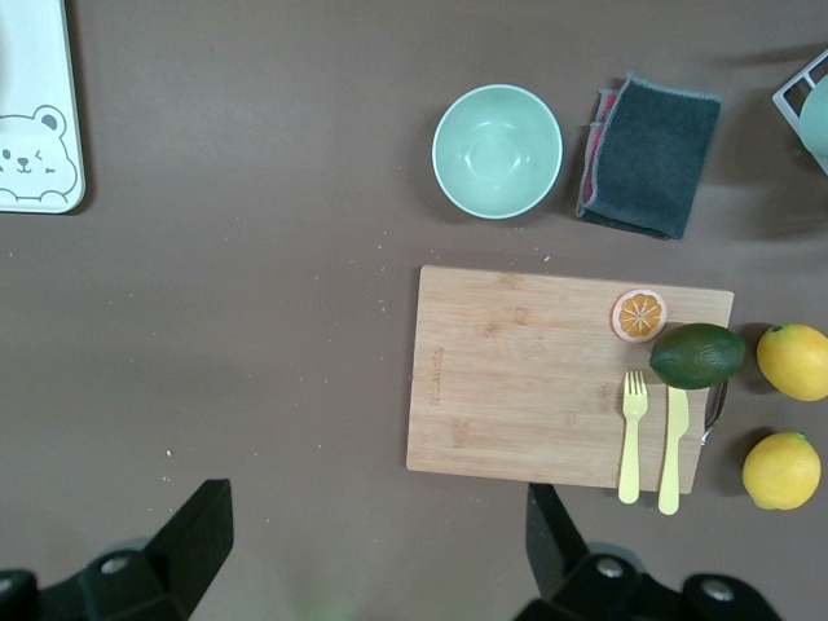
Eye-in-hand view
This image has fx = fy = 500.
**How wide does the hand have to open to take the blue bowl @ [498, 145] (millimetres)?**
Maybe 120 millimetres.

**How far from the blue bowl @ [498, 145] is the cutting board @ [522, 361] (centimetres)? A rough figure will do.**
It comes to 23 centimetres.

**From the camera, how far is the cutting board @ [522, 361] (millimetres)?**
I'd say 544 millimetres.

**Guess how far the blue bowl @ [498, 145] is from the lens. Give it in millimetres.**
Maybe 498 millimetres.

